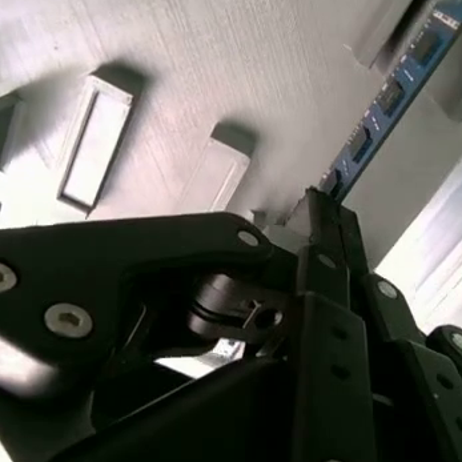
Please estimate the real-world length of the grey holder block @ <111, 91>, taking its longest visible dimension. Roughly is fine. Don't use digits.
Six centimetres
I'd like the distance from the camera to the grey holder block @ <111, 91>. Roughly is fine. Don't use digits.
Nineteen centimetres
